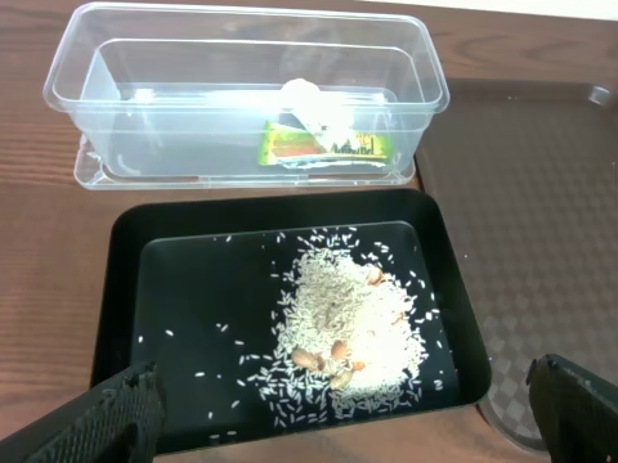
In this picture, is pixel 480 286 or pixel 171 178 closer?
pixel 480 286

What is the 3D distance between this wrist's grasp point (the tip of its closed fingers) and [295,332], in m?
0.245

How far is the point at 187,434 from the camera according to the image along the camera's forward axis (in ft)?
0.970

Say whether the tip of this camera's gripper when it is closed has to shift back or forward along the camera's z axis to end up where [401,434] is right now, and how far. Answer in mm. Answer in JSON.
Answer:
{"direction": "forward", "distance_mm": 205}

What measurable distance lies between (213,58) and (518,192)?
13.47 inches

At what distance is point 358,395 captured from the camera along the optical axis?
31.2 cm

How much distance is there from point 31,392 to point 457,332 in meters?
0.318

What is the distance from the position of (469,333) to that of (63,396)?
0.985ft

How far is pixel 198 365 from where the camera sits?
0.320 m

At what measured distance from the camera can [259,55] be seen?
429 millimetres

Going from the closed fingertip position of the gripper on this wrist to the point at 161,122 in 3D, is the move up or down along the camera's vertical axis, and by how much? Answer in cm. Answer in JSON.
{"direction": "up", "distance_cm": 12.0}

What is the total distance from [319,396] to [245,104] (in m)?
0.229

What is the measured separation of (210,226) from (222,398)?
0.468ft

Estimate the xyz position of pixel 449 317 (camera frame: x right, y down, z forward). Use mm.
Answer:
(118, 72, 341)

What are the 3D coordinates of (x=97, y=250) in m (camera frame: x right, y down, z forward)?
(-0.180, 0.016, 0.372)

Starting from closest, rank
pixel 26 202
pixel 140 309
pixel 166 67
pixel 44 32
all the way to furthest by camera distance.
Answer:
pixel 140 309
pixel 26 202
pixel 166 67
pixel 44 32

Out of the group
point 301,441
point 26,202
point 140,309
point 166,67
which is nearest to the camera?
point 301,441

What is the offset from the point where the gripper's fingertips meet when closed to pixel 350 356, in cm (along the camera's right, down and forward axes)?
(2.6, 6.4, 23.1)

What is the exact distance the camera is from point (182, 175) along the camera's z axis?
406mm

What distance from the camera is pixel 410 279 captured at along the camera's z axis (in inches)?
14.36

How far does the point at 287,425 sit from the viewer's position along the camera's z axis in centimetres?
30.1

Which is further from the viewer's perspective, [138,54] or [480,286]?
[138,54]

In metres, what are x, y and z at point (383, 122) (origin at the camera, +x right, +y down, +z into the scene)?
(0.064, -0.093, 0.354)

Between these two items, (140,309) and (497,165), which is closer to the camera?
(140,309)

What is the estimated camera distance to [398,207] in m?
0.385

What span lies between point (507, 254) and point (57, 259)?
398 millimetres

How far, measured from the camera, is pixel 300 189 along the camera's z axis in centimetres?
41.2
